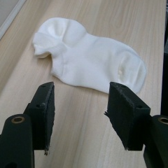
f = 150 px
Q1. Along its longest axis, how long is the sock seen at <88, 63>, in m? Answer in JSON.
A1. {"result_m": 0.153}

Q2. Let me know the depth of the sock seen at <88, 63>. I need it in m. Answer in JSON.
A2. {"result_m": 0.199}

